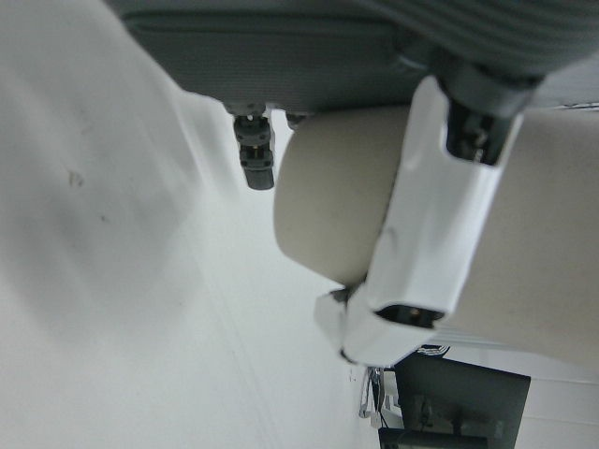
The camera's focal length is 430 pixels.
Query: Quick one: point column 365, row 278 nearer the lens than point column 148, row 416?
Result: yep
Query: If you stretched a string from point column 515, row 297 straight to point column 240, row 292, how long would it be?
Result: 0.253 m
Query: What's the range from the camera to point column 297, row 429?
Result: 0.451 m
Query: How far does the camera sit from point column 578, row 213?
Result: 0.088 m
